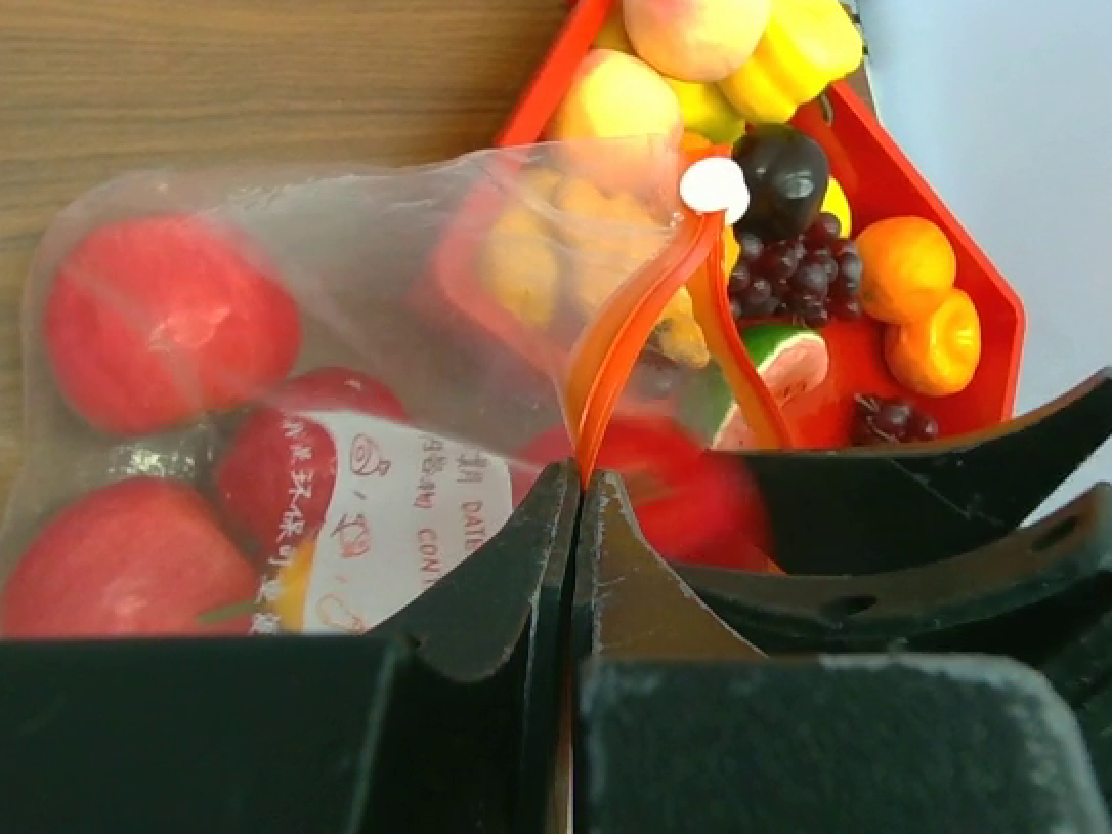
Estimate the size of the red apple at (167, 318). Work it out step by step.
Physical size ≈ 7.0 cm
Edges: (135, 220), (199, 412)
Size in pixels = sqrt((199 - 135)^2 + (412 - 220)^2) = 202 px
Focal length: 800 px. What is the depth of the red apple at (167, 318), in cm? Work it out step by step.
Distance = focal length * physical size / size in pixels = 800 * 7.0 / 202 = 27.7 cm
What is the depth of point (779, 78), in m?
0.43
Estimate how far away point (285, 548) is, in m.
0.24
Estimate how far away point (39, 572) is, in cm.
23.4
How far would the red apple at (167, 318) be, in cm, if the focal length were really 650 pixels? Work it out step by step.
Distance = focal length * physical size / size in pixels = 650 * 7.0 / 202 = 22.5 cm
